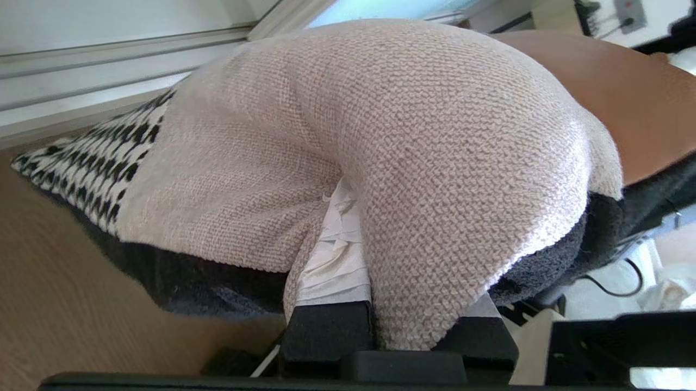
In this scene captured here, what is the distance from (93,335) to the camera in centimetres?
58.3

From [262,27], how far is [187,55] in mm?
170

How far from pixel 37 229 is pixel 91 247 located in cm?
8.0

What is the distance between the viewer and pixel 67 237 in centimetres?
59.2

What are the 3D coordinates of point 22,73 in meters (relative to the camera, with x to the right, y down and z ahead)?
(-0.516, -0.201, 0.555)

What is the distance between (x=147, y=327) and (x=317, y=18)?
665 millimetres

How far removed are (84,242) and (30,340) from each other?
162 millimetres

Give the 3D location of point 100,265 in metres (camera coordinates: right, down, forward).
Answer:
(-0.436, 0.115, 0.618)

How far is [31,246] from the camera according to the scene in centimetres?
55.5

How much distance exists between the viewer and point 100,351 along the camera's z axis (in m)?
0.59

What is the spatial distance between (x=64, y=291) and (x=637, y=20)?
227.8cm

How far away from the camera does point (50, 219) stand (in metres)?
0.58

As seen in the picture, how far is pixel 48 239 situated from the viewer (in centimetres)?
57.4

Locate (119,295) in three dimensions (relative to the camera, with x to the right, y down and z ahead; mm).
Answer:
(-407, 169, 623)

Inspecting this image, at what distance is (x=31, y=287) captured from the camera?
54.2 cm

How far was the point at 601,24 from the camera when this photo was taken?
164.3cm

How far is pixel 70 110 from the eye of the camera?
0.59m

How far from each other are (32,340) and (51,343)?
2.4 centimetres
